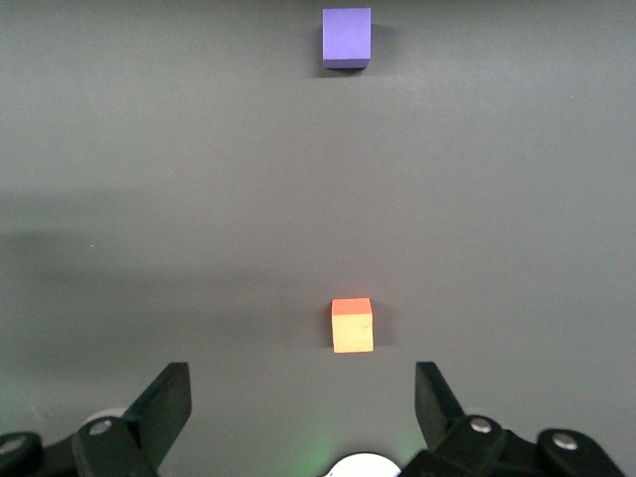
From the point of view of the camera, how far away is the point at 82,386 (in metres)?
0.687

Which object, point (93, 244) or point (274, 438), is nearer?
point (93, 244)

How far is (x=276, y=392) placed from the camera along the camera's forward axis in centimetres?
67.5

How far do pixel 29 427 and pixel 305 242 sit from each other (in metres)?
0.631

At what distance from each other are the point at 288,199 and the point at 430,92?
0.260m

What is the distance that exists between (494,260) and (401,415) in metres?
0.315

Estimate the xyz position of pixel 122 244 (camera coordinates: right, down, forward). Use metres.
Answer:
(-0.323, 0.008, 0.625)

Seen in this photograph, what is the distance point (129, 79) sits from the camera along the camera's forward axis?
56.5 cm

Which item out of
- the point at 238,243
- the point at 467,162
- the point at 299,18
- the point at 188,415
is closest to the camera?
the point at 188,415

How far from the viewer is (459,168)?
576mm

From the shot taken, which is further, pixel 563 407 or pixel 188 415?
pixel 563 407

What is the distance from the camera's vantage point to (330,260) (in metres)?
0.617

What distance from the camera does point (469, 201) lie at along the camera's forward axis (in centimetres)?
58.7

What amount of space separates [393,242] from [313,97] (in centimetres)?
25.0

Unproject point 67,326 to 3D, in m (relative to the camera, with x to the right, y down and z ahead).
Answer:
(-0.440, 0.150, 0.662)

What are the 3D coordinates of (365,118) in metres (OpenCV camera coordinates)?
(0.066, -0.178, 0.565)

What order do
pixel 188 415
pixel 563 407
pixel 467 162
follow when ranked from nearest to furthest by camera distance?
pixel 188 415 → pixel 467 162 → pixel 563 407

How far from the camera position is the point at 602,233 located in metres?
0.589

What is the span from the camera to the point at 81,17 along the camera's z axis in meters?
0.548

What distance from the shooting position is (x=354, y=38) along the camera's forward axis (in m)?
0.489

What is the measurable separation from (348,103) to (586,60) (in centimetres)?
33.9

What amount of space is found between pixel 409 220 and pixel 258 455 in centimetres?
51.1

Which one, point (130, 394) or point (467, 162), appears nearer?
point (467, 162)
